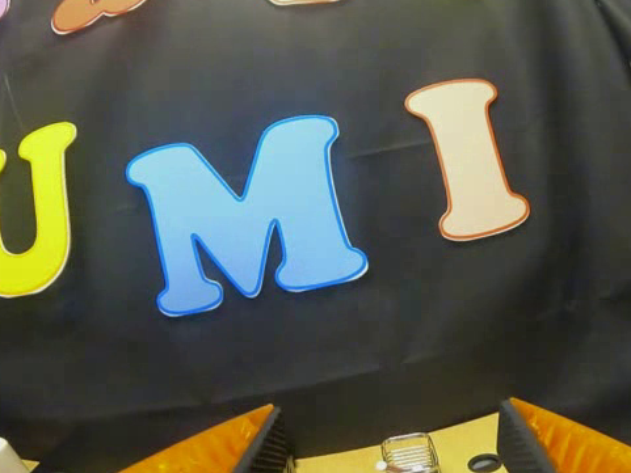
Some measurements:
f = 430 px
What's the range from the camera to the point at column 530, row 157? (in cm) 67.7 centimetres
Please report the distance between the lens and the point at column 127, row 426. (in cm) 61.8 centimetres
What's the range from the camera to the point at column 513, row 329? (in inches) 26.2 inches
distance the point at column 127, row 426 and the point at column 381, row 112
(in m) 0.753 metres
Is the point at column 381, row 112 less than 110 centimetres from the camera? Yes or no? yes
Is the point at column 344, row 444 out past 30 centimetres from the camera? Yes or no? yes
